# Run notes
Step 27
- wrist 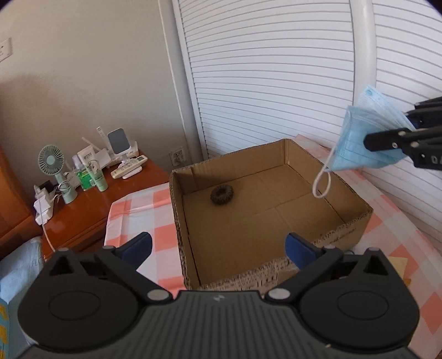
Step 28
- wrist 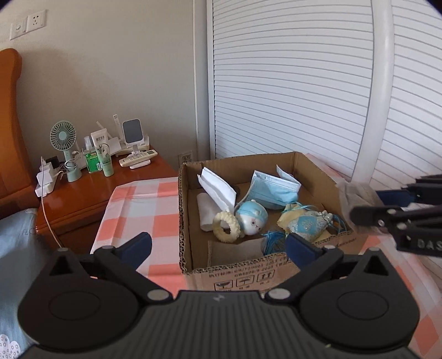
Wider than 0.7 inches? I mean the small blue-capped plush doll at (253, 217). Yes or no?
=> yes
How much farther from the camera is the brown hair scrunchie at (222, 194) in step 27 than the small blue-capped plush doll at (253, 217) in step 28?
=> 4.1 inches
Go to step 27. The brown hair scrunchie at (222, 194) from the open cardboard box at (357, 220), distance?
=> 9.4 inches
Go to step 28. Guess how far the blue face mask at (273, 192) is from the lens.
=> 13.8 inches
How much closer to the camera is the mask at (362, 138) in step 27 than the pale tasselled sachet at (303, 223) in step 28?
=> 4.6 inches
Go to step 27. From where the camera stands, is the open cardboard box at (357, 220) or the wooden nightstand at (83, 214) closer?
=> the open cardboard box
